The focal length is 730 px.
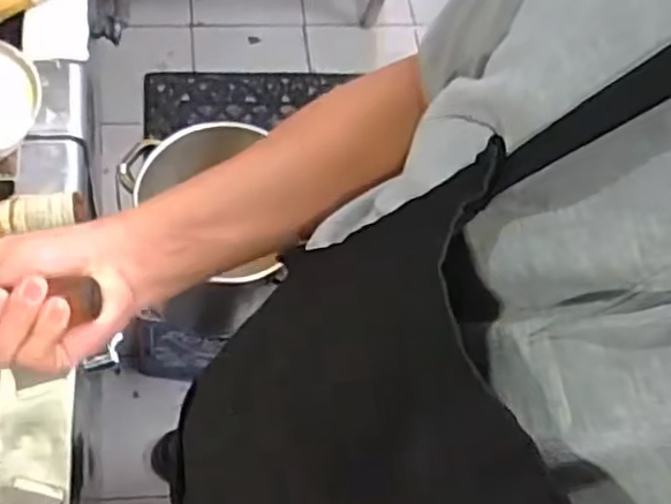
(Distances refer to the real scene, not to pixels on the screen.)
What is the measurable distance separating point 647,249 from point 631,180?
2.6cm

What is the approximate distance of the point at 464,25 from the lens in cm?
42.1

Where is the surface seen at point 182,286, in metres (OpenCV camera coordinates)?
(-0.099, 0.022, 0.458)

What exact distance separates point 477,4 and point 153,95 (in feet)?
4.739

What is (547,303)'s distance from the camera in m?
0.251

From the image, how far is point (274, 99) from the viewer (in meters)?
1.796

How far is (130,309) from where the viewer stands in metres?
0.431

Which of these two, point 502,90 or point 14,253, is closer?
point 502,90

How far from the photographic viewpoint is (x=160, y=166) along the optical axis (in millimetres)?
1051

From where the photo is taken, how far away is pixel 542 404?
23.1 centimetres

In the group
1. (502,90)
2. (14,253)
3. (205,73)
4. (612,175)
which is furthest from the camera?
(205,73)

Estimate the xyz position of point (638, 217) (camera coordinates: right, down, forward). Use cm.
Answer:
(8.2, -0.9, 22.6)

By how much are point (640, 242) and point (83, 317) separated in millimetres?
298

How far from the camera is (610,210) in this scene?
23.6 centimetres

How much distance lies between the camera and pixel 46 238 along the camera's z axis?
416 millimetres

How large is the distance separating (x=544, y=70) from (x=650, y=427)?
129 mm

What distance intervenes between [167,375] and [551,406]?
52.29 inches

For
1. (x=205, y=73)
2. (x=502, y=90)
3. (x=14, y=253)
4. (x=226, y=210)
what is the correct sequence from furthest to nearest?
(x=205, y=73), (x=226, y=210), (x=14, y=253), (x=502, y=90)

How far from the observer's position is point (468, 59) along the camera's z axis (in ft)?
1.382

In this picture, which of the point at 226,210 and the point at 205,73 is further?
the point at 205,73

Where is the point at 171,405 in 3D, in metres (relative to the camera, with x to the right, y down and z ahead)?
(-0.339, 0.315, 1.453)

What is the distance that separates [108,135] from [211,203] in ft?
4.232
